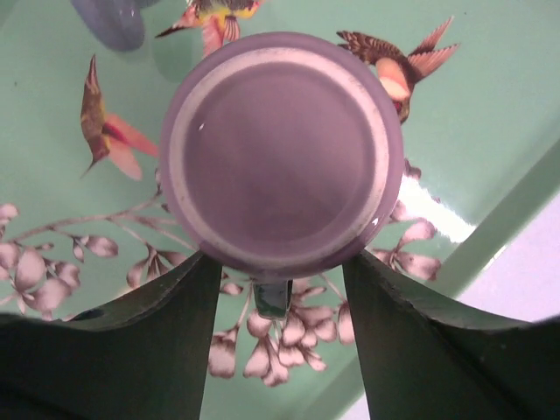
Depth-wise, of the surface at (x=116, y=288) and the surface at (x=406, y=61), the nearer is the surface at (x=406, y=61).
The camera's distance to the surface at (x=274, y=174) comes out to 4.5 inches.
Seen from the camera, the surface at (x=30, y=90) lies at a depth of 7.8 inches.
The range from the camera to the surface at (x=101, y=277) is 8.4 inches.
